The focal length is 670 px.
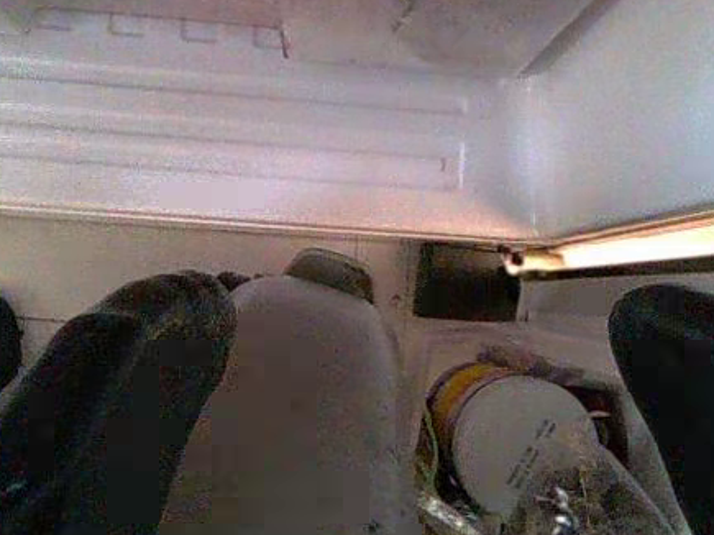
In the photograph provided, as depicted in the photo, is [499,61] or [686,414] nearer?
[686,414]

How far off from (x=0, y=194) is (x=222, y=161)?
152 mm

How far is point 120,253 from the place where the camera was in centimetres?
54.3

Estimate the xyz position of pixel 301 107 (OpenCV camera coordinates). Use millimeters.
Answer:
(-37, -109, 442)

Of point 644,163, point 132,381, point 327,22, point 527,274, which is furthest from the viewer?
point 527,274

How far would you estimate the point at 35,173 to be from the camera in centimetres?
44.4

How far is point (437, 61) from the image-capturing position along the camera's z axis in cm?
42.1

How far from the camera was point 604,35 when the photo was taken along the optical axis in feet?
1.04

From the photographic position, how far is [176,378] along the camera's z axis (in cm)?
8.6

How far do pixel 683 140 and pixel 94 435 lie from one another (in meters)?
0.26

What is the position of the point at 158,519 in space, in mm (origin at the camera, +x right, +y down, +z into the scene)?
(-24, 30, 81)

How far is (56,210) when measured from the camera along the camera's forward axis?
45.1 cm

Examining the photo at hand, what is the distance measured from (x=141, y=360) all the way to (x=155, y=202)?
39.4 centimetres

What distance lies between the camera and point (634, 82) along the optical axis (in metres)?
0.30

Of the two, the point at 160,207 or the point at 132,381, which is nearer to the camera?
the point at 132,381

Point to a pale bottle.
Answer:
[296,450]

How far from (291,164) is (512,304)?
0.21 metres

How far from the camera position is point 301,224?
452 millimetres
